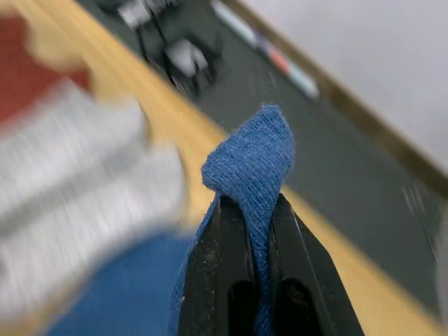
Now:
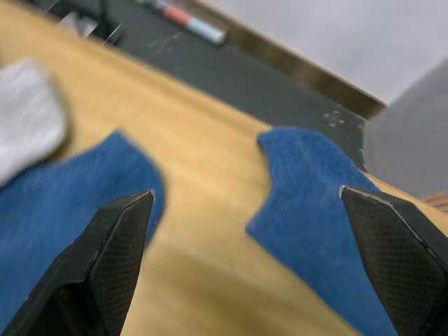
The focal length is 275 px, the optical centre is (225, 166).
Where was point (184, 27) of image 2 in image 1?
[283, 74]
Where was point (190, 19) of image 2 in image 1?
[293, 68]
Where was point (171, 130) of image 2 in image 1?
hidden
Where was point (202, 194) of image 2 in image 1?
hidden
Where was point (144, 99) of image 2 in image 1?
hidden
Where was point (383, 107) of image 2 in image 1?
out of view
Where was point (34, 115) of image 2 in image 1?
[165, 179]
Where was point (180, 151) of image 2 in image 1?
hidden
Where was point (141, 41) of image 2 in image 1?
[243, 78]
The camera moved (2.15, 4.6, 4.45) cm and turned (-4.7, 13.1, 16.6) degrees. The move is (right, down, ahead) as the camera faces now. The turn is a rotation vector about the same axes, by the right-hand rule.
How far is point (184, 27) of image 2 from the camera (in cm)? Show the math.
Same point in image 1: (283, 74)
Lens distortion: small
With the camera's turn undone = (283, 74) rotated by (4.7, -13.1, -16.6) degrees = (188, 45)
Shift in y = 45 - 27 = 18 px
Pixels from centre = 45 - 166 = -121 px
Depth = (focal length * move down - pixels from centre * move ahead) / shift = (275 * 4.6 - (-121) * 4.45) / 18 = (1265 - (-538.45)) / 18 = 1803.45 / 18 = 100.2 cm
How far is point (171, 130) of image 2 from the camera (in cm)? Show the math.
Same point in image 1: hidden, so can't triangulate
Depth by eye ~ 18.6 cm
